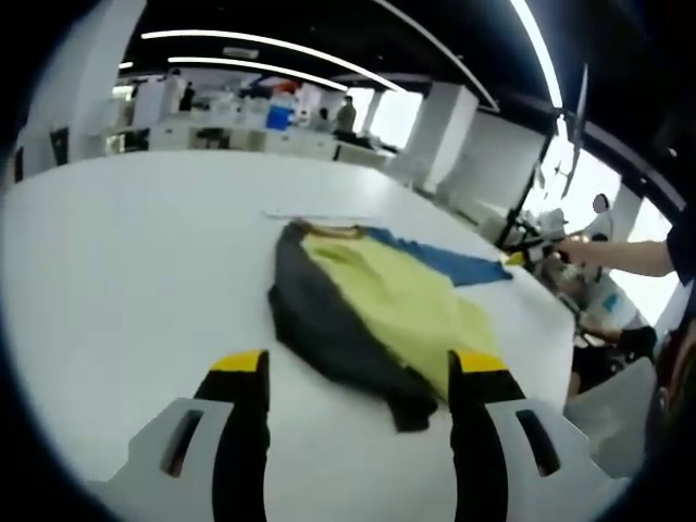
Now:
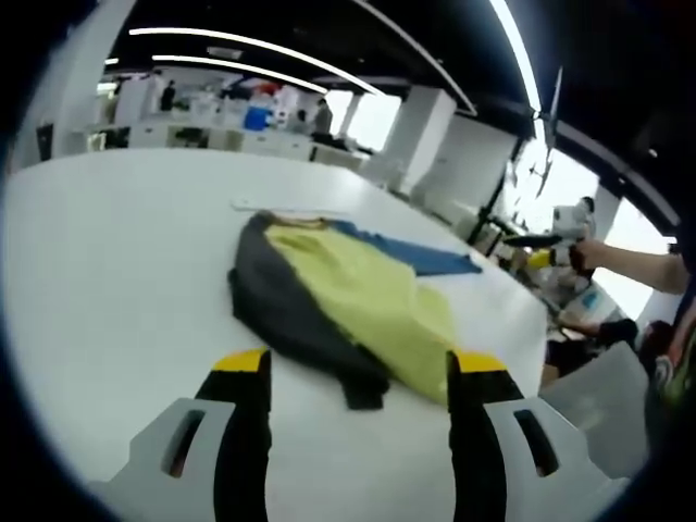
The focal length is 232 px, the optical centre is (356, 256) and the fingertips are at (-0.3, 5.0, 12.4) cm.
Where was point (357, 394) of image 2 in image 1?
[404, 415]
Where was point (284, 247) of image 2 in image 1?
[323, 260]
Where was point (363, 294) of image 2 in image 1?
[405, 309]
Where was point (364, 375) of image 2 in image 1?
[412, 397]
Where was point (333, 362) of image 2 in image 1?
[382, 386]
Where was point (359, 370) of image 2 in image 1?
[406, 392]
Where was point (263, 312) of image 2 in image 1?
[308, 334]
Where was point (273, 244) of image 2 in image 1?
[312, 256]
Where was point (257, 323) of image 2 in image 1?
[302, 347]
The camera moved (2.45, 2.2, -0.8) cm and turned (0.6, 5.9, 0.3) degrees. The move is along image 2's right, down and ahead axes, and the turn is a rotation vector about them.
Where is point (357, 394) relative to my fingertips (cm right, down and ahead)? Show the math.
In image 1: (404, 415)
Lens distortion: too large to triangulate
Estimated depth ≈ 18.1 cm
Right of the camera ≈ 0.1 cm
Down from the camera ≈ 12.4 cm
Offset = (right, down, depth) - fingertips = (0.1, 12.4, 18.1) - (-0.3, 5.0, 12.4) = (0.4, 7.4, 5.7) cm
Would closing now pinch that exact spot? no
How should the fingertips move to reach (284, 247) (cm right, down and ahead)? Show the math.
In image 1: (323, 260)
Lens distortion: small
Corrected for the turn = (323, 260) rotated by (-0.6, -5.9, -0.3) degrees = (298, 263)
Disparity in y = 263 - 247 = 16 px
Pixels from centre = 263 - 256 = 7 px
Depth = (focal length × move down - pixels from centre × move ahead) / disparity = (232 × 2.2 - 7 × (-0.8)) / 16 = (510.4 - (-5.6)) / 16 = 516 / 16 = 32.2 cm
Right of the camera ≈ -10.4 cm
Down from the camera ≈ -1.3 cm
Offset = (right, down, depth) - fingertips = (-10.4, -1.3, 32.2) - (-0.3, 5.0, 12.4) = (-10.1, -6.3, 19.8) cm
Would closing now pinch that exact spot? no
